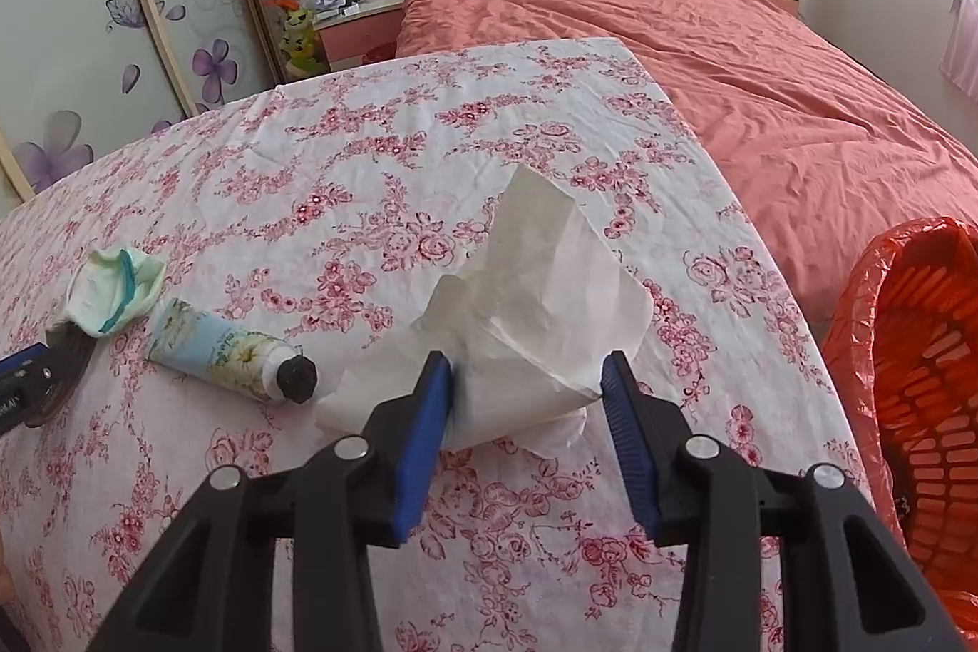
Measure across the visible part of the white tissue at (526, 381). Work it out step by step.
Physical span: about 6.2 cm
Endpoints: (430, 299), (581, 428)
Span in pixels = sqrt((581 - 430)^2 + (428 - 299)^2) = 199 px
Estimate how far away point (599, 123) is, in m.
0.26
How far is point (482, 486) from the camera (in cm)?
12.5
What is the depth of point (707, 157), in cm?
23.0
